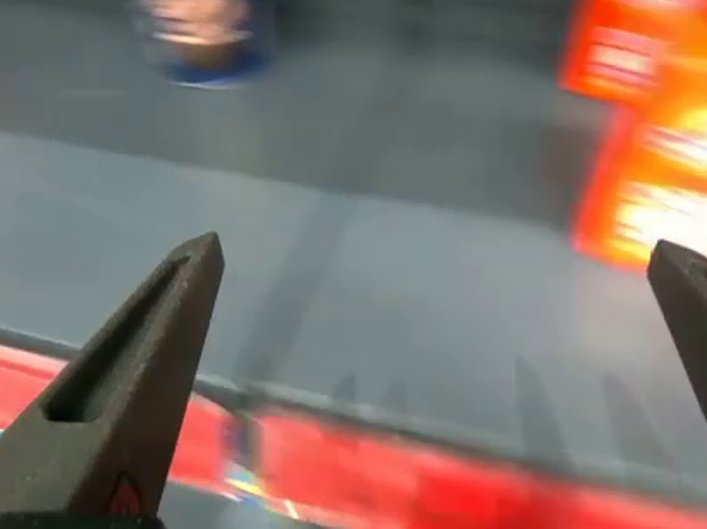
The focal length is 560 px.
Taking the surface at <135, 498> as the reference, how far behind it is the shelf at <367, 289> in depth? Answer in a sentence.
The distance from the camera to the shelf at <367, 289> minus the distance to the surface at <135, 498> comes out to 14.5 cm.

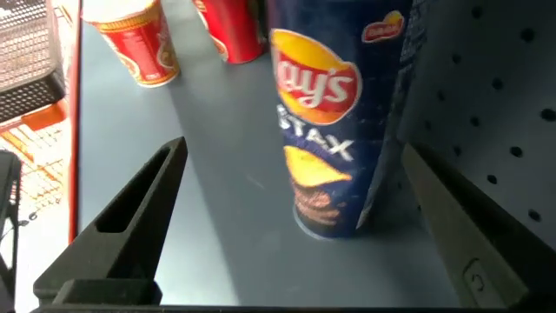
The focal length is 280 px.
Taking the surface at <532, 49> as the reference, how far behind it is the surface at <272, 256> in depth? Answer in a sentence.
The distance from the camera to the surface at <272, 256> minus the distance to the surface at <532, 49> comes out to 11.3 cm.

